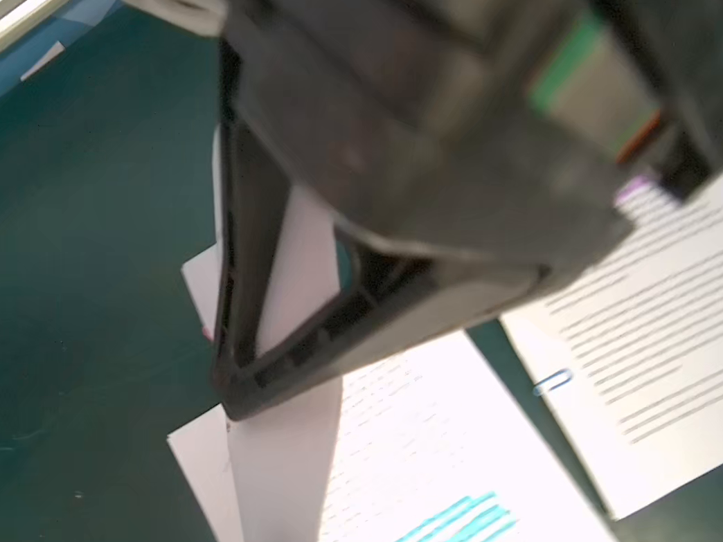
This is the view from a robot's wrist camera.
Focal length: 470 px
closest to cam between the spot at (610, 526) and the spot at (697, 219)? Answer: the spot at (610, 526)
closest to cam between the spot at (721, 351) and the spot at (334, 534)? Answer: the spot at (334, 534)
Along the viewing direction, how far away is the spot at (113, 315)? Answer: approximately 323 mm
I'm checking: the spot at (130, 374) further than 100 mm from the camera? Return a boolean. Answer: true
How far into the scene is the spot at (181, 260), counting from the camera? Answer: approximately 339 mm
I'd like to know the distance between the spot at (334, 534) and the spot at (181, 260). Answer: approximately 212 mm
